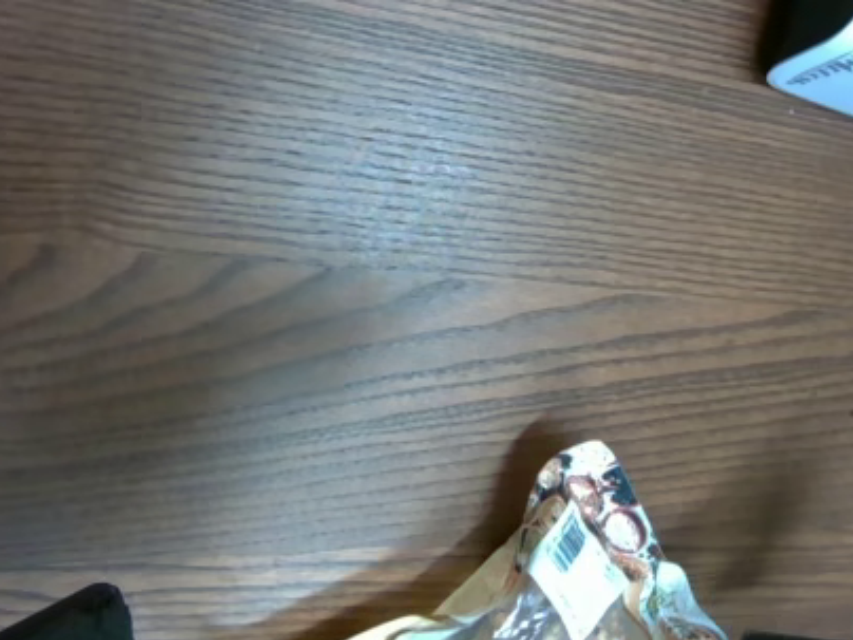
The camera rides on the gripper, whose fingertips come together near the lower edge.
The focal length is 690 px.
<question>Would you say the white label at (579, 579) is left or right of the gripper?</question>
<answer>right</answer>
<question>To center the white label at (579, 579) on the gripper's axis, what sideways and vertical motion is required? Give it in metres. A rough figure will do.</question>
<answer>right: 0.04 metres, down: 0.13 metres</answer>
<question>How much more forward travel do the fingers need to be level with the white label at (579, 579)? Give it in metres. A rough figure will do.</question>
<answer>0.15 metres</answer>
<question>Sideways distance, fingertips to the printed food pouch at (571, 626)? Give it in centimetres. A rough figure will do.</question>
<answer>right: 4 centimetres</answer>
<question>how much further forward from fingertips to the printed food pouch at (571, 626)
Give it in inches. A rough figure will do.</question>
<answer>6 inches</answer>
